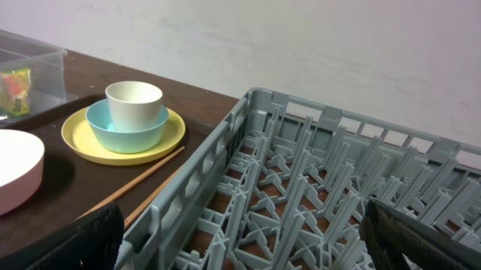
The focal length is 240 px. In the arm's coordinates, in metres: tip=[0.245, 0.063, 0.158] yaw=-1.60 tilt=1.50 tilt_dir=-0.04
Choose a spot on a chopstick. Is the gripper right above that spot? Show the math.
Chopstick: pixel (117, 194)
Where the gripper would land: below the image
Error right in the image: about -0.128 m
Error up in the image: about 0.156 m
Image right, in the arm's axes = (cos(yaw), sin(yaw)) = (cos(-1.60), sin(-1.60)) = (-0.029, -1.000)
Image up, in the arm's axes = (-sin(yaw), cos(yaw)) = (1.000, -0.029)
Move = error right * image right + error up * image up = -0.128 * (-0.029, -1.000) + 0.156 * (1.000, -0.029) = (0.160, 0.123) m
New position = tip + move = (0.245, 0.063) + (0.160, 0.123) = (0.405, 0.186) m
Distance to move = sqrt(0.160^2 + 0.123^2) = 0.202 m
Lined up (within 0.02 m)? 0.202 >= 0.02, so no
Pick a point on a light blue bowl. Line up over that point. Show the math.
Light blue bowl: pixel (136, 142)
Where the gripper would land: below the image
Error right in the image: about -0.132 m
Error up in the image: about 0.235 m
Image right, in the arm's axes = (cos(yaw), sin(yaw)) = (cos(-1.60), sin(-1.60)) = (-0.029, -1.000)
Image up, in the arm's axes = (-sin(yaw), cos(yaw)) = (1.000, -0.029)
Move = error right * image right + error up * image up = -0.132 * (-0.029, -1.000) + 0.235 * (1.000, -0.029) = (0.239, 0.125) m
New position = tip + move = (0.245, 0.063) + (0.239, 0.125) = (0.484, 0.188) m
Distance to move = sqrt(0.239^2 + 0.125^2) = 0.270 m
Lined up before the move (within 0.02 m)? 0.270 >= 0.02, so no
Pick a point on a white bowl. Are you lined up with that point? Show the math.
White bowl: pixel (22, 148)
Where the gripper would land: below the image
Error right in the image: about -0.249 m
Error up in the image: about 0.181 m
Image right, in the arm's axes = (cos(yaw), sin(yaw)) = (cos(-1.60), sin(-1.60)) = (-0.029, -1.000)
Image up, in the arm's axes = (-sin(yaw), cos(yaw)) = (1.000, -0.029)
Move = error right * image right + error up * image up = -0.249 * (-0.029, -1.000) + 0.181 * (1.000, -0.029) = (0.188, 0.244) m
New position = tip + move = (0.245, 0.063) + (0.188, 0.244) = (0.433, 0.307) m
Distance to move = sqrt(0.188^2 + 0.244^2) = 0.308 m
Lined up (within 0.02 m)? 0.308 >= 0.02, so no
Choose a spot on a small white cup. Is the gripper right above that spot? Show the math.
Small white cup: pixel (140, 118)
Where the gripper would land: below the image
Error right in the image: about -0.127 m
Error up in the image: about 0.244 m
Image right, in the arm's axes = (cos(yaw), sin(yaw)) = (cos(-1.60), sin(-1.60)) = (-0.029, -1.000)
Image up, in the arm's axes = (-sin(yaw), cos(yaw)) = (1.000, -0.029)
Move = error right * image right + error up * image up = -0.127 * (-0.029, -1.000) + 0.244 * (1.000, -0.029) = (0.248, 0.120) m
New position = tip + move = (0.245, 0.063) + (0.248, 0.120) = (0.493, 0.183) m
Distance to move = sqrt(0.248^2 + 0.120^2) = 0.276 m
Lined up (within 0.02 m)? 0.276 >= 0.02, so no
